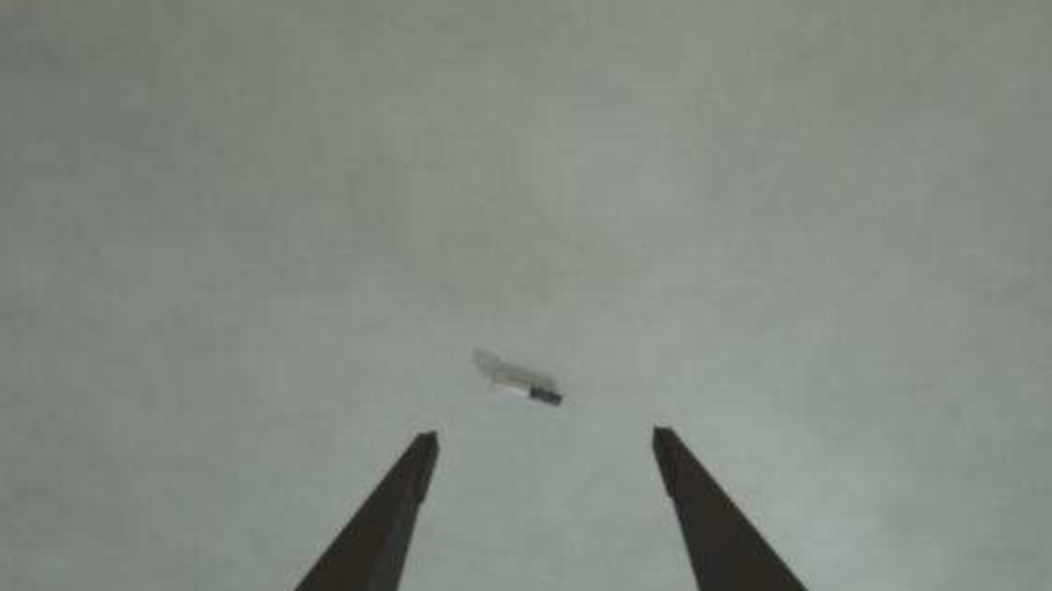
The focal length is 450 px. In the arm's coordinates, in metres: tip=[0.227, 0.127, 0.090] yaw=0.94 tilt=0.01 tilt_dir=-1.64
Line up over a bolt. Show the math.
Bolt: pixel (524, 390)
Spot straight below the gripper: (545, 298)
Error right in the image ≈ -0.013 m
Error up in the image ≈ -0.054 m
Image right, in the arm's axes = (cos(yaw), sin(yaw)) = (cos(0.94), sin(0.94)) = (0.590, 0.808)
Image up, in the arm's axes = (-sin(yaw), cos(yaw)) = (-0.808, 0.590)
Move = error right * image right + error up * image up = -0.013 * (0.590, 0.808) + (-0.054) * (-0.808, 0.590) = (0.036, -0.042) m
Target = tip + move = (0.227, 0.127) + (0.036, -0.042) = (0.263, 0.085) m
Length of the move = sqrt(0.036^2 + (-0.042)^2) = 0.055 m
Already lined up (within 0.02 m)? 0.055 >= 0.02, so no
